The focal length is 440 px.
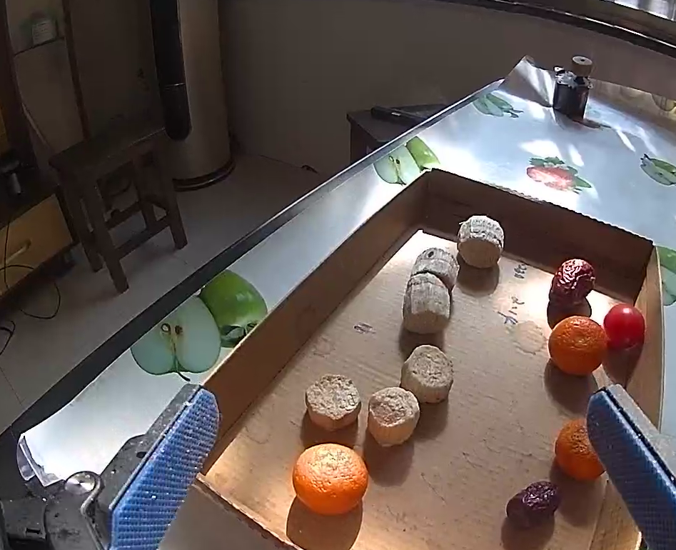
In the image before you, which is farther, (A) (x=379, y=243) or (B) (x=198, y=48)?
(B) (x=198, y=48)

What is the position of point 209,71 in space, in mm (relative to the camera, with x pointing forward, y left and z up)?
(1730, 592, 875)

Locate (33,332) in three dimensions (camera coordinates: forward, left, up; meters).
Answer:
(1.260, 1.080, -0.207)

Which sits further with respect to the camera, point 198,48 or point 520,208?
point 198,48

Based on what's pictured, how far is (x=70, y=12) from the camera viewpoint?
1273 millimetres

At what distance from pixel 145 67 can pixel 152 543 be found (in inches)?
77.63

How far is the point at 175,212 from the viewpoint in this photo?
1.546 metres

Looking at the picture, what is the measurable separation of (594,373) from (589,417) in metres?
0.172

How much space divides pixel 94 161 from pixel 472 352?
1.369 metres

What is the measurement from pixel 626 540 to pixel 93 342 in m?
1.434

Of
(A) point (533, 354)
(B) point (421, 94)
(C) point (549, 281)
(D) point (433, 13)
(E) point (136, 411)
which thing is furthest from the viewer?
(B) point (421, 94)

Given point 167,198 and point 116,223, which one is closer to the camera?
point 167,198

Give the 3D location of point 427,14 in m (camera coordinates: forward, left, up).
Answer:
(1.270, -0.277, 0.877)

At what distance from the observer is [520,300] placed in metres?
0.286

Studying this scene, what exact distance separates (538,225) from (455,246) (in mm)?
73

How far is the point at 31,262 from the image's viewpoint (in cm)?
133.0

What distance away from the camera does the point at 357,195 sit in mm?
363

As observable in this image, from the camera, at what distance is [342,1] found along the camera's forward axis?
4.635 feet

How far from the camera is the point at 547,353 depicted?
0.250 meters

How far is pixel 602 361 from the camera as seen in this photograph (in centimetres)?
24.2

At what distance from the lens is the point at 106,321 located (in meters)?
1.306

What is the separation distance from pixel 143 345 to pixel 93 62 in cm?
176.2

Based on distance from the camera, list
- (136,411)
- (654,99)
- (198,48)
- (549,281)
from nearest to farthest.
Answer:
1. (136,411)
2. (549,281)
3. (654,99)
4. (198,48)
